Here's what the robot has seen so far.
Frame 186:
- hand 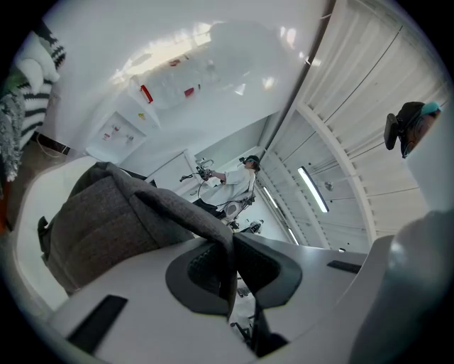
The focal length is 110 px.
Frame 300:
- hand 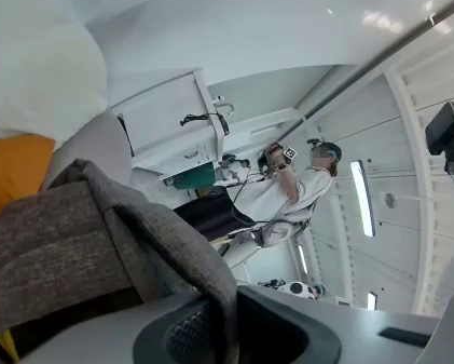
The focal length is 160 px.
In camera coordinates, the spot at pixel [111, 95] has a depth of 886 mm.
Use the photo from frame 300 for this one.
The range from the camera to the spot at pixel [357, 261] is 2689 mm.
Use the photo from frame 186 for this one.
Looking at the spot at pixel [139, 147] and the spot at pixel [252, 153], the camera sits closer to the spot at pixel [139, 147].
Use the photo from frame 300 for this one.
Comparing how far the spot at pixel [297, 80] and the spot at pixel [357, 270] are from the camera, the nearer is the spot at pixel [297, 80].
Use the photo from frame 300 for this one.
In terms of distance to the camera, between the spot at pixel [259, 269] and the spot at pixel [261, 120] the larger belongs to the spot at pixel [259, 269].
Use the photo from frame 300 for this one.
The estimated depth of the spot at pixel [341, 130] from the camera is 2432 mm.
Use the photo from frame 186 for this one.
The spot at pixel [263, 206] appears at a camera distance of 4794 mm.
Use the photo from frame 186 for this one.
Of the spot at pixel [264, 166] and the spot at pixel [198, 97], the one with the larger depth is the spot at pixel [264, 166].
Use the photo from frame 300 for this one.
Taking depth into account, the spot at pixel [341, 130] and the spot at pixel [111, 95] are 3084 mm apart.
